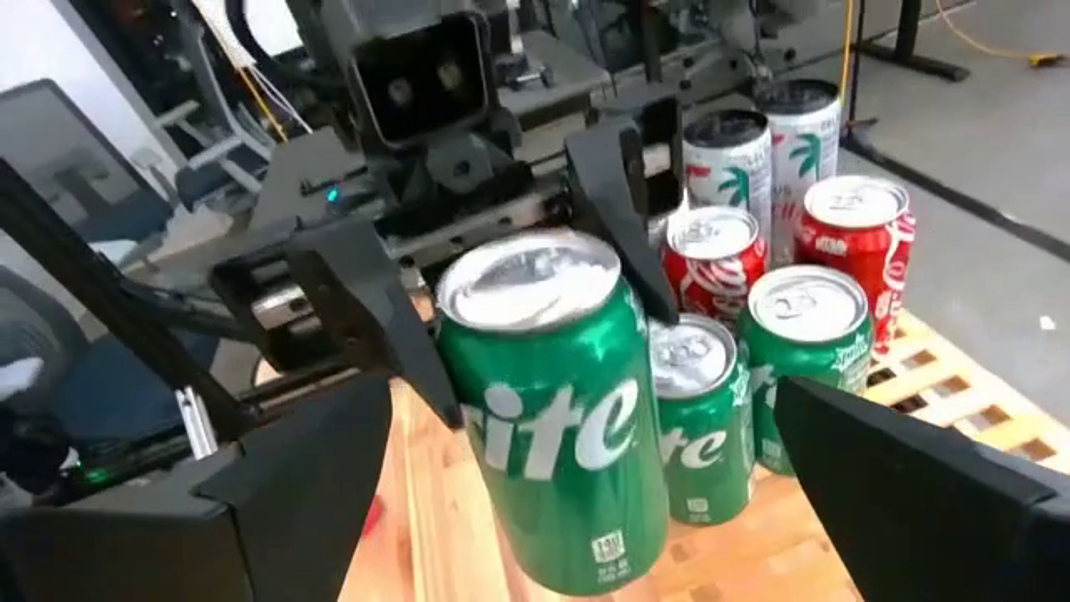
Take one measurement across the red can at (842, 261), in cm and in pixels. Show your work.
True size ≈ 6.1 cm
Edges: (797, 253), (905, 272)
Apparent size = √((905 - 797)² + (272 - 253)²) = 110 px
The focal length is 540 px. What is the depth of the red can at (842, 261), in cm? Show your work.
Depth = focal length × true size / apparent size = 540 × 6.1 / 110 = 29.9 cm
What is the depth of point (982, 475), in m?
0.065
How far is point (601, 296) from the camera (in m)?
0.149
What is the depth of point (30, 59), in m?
2.461
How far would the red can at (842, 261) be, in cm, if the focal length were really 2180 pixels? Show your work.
Depth = focal length × true size / apparent size = 2180 × 6.1 / 110 = 120.9 cm
